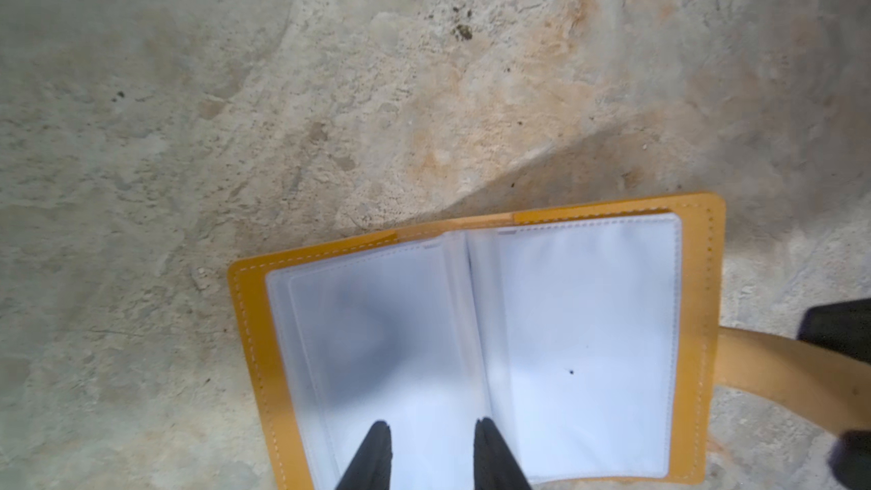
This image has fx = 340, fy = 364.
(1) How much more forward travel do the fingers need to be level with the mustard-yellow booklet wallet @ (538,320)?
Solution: approximately 3.8 centimeters
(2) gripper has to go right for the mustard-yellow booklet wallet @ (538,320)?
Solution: yep
